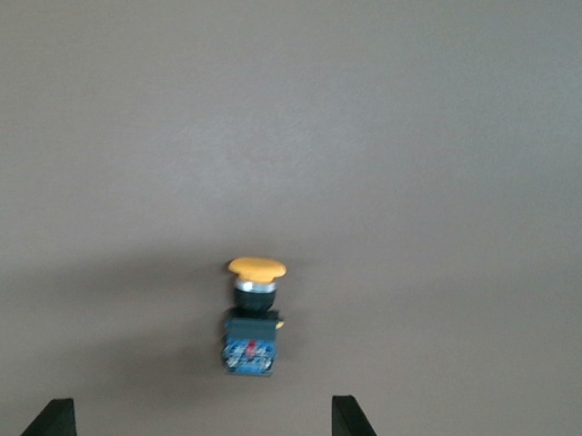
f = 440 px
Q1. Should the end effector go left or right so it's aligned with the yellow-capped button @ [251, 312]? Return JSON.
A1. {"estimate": "right"}

